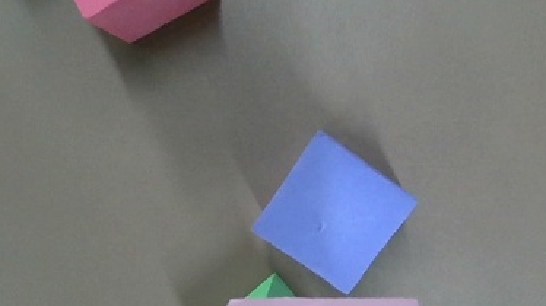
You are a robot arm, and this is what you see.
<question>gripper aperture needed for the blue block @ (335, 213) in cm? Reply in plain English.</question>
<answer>The blue block @ (335, 213) is approximately 5.9 cm in width.</answer>
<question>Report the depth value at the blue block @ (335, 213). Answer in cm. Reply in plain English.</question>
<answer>Looking through the camera, the blue block @ (335, 213) is about 28.0 cm away.</answer>
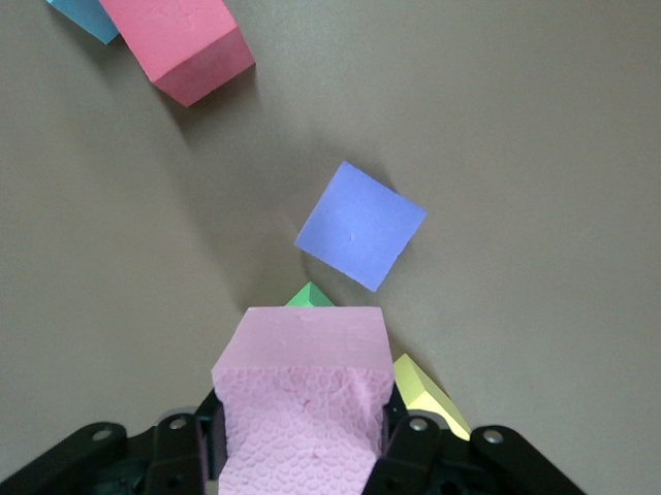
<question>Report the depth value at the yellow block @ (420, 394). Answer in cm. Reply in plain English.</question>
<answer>Looking through the camera, the yellow block @ (420, 394) is about 26.4 cm away.</answer>
